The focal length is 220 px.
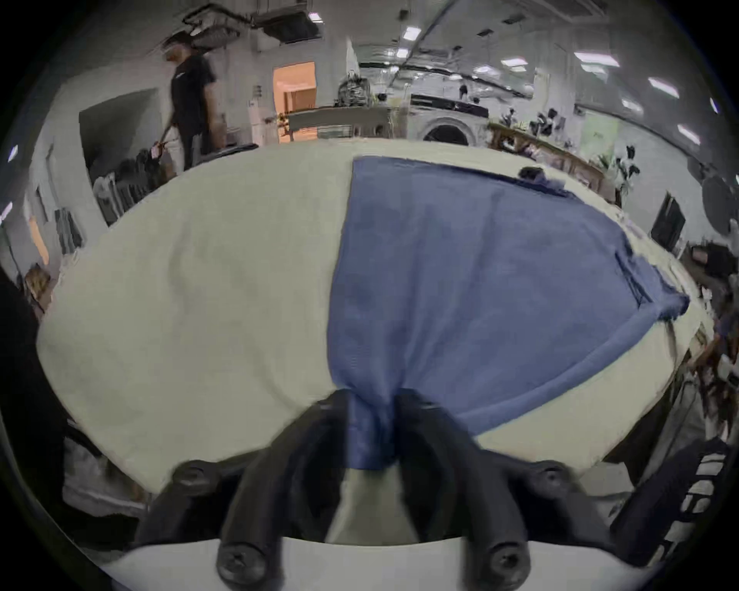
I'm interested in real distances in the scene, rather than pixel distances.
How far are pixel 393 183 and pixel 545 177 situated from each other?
0.426m

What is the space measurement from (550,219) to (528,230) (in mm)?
100

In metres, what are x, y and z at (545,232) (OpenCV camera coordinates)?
(0.244, -0.088, 0.233)

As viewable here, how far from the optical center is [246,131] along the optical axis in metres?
3.929

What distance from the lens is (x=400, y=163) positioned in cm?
37.1

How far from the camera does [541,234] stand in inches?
9.03

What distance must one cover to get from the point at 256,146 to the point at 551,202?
3.505ft

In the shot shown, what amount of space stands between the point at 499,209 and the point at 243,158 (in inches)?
30.06

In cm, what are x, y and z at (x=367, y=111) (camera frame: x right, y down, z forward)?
(-1.7, -126.0, 114.6)

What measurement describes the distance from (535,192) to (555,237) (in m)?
0.215

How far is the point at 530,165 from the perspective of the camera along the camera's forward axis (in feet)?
2.369

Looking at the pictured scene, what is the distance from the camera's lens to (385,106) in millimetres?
1116

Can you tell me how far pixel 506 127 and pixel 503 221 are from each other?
164.4 centimetres

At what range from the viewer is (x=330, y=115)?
1.162 m

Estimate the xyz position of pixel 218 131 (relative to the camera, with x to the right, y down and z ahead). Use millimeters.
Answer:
(-3098, -3382, 2927)

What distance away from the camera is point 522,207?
0.276 m

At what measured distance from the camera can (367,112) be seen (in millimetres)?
1157

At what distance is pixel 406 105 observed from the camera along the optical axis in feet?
3.523
